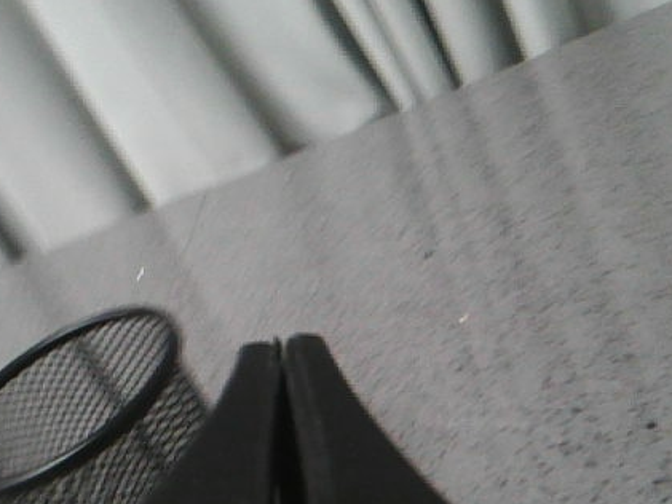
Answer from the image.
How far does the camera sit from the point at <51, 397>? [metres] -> 0.307 metres
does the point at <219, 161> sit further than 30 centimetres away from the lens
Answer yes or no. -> yes
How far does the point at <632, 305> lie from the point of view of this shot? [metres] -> 0.336 metres
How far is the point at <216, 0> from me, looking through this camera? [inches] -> 26.0 inches
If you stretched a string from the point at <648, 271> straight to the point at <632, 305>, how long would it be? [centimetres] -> 2.3 centimetres
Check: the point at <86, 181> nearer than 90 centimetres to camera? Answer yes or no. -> yes
